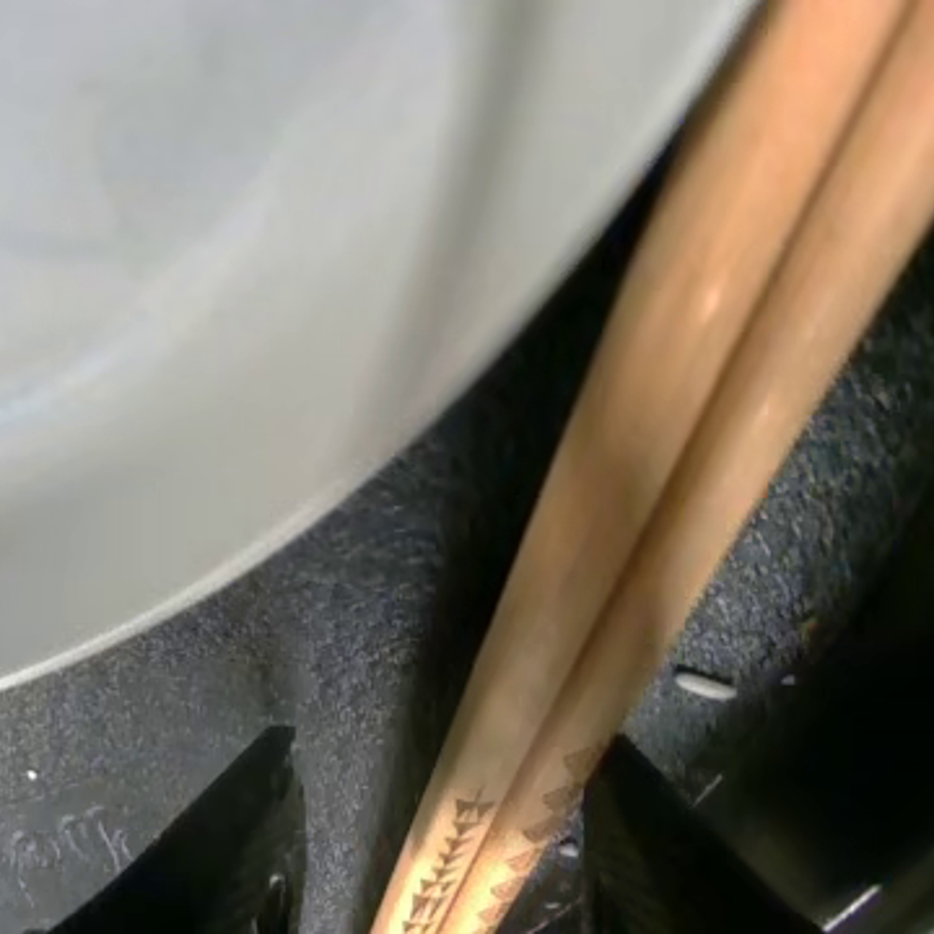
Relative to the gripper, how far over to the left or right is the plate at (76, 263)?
left: 2.9 cm
